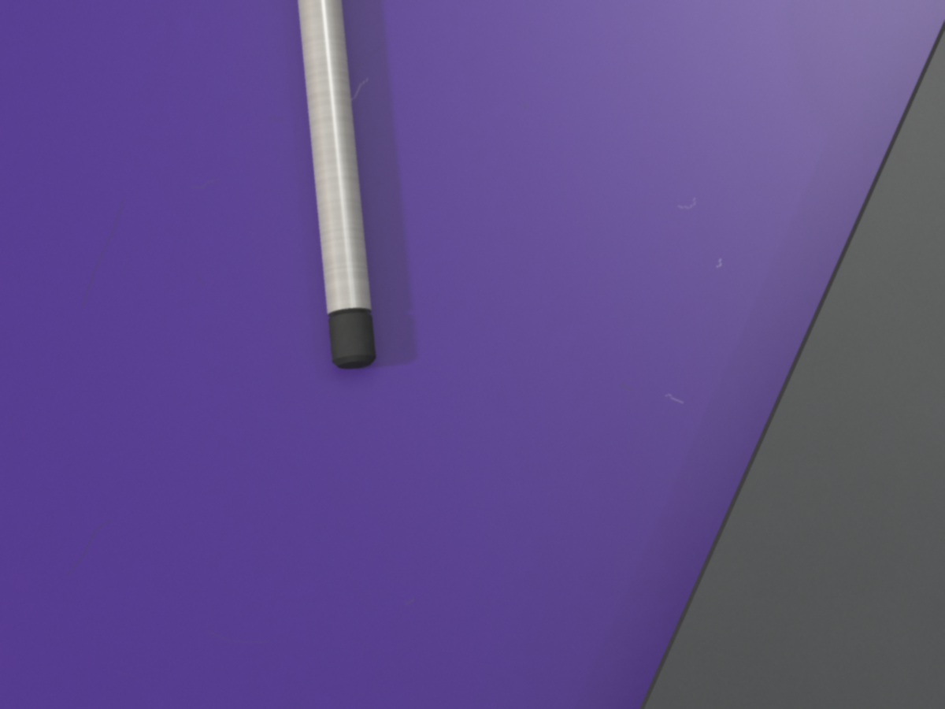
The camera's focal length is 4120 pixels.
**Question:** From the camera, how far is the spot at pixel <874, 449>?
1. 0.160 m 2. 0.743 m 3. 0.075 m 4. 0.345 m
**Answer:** 2

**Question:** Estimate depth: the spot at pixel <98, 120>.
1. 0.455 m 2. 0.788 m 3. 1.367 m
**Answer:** 2

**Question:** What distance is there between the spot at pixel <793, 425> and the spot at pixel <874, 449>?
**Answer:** 0.015 m

